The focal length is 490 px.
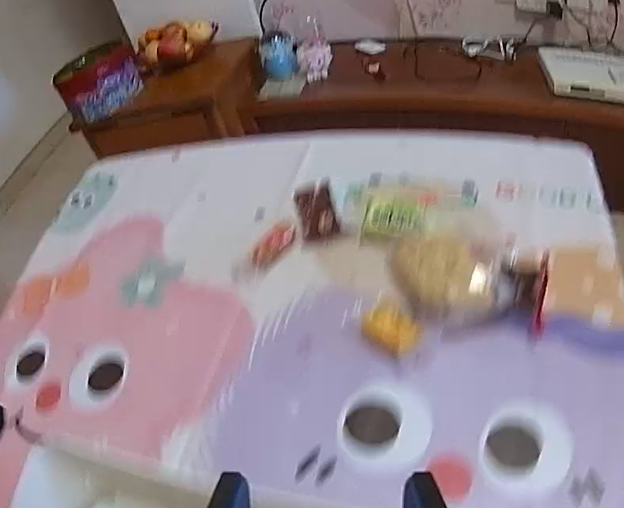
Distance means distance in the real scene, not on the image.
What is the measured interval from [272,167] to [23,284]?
0.339 m

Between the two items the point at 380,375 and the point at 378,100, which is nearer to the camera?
the point at 380,375

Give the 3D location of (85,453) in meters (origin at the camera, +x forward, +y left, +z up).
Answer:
(0.273, 0.151, -0.123)

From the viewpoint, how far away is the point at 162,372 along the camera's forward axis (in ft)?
1.287

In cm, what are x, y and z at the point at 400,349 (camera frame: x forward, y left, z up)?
(34.2, -6.4, -6.8)

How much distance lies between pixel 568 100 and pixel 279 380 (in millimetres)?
1132

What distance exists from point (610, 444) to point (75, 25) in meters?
3.138

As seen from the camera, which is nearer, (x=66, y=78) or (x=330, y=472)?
(x=330, y=472)

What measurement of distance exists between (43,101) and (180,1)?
56.45 inches

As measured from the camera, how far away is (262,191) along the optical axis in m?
0.529

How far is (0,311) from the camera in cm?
158.5

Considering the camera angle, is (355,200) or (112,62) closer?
(355,200)

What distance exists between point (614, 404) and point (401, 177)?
0.305m

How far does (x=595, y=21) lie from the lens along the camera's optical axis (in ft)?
3.945

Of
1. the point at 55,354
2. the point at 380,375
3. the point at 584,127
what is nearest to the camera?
the point at 380,375

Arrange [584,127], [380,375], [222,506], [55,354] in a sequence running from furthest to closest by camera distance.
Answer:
[584,127] > [55,354] > [380,375] > [222,506]

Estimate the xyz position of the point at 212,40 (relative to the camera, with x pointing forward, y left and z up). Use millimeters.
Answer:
(1351, 295, 659)

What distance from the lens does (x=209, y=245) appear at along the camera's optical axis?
1.601ft

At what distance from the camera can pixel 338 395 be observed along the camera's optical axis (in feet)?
1.131

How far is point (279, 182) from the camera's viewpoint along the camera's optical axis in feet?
1.749

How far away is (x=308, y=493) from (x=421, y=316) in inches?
6.29

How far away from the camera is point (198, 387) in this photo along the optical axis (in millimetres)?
374

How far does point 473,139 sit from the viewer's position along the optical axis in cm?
52.6
